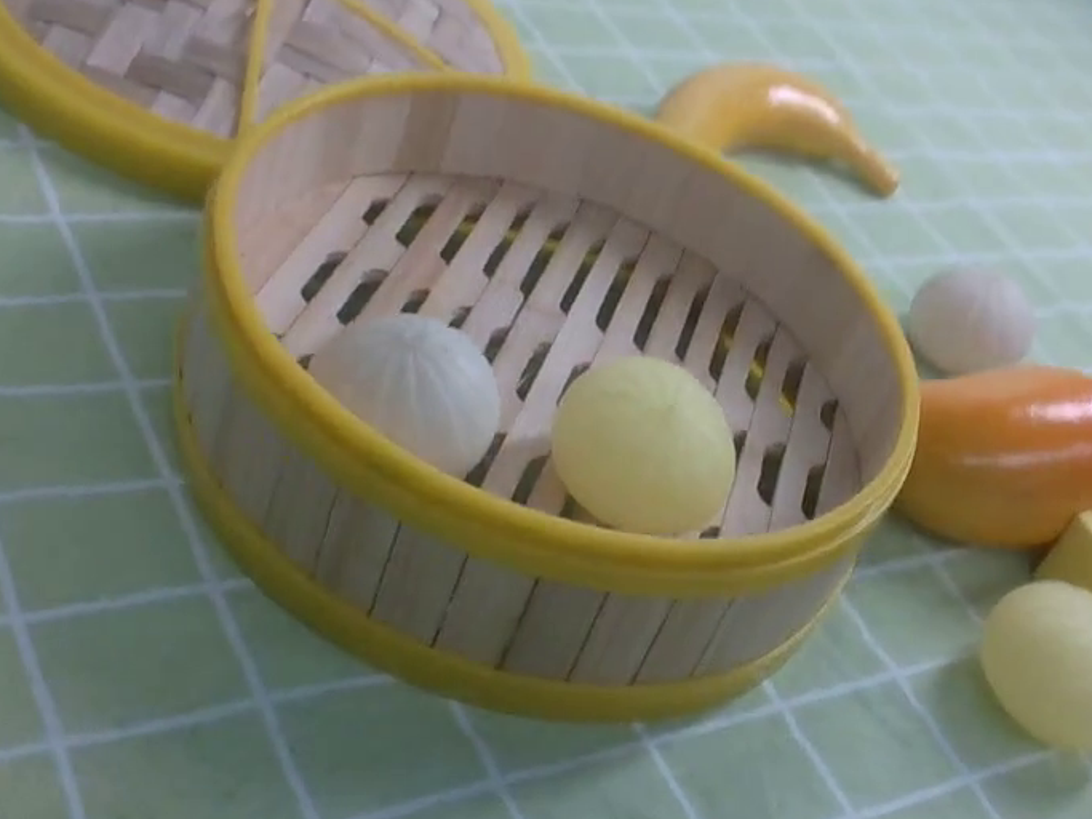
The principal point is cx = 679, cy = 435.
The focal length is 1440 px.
Determine the vector, in mm, from the camera's origin to the yellow bun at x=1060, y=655, with components along x forward, y left, z up.
(433, -114, -66)
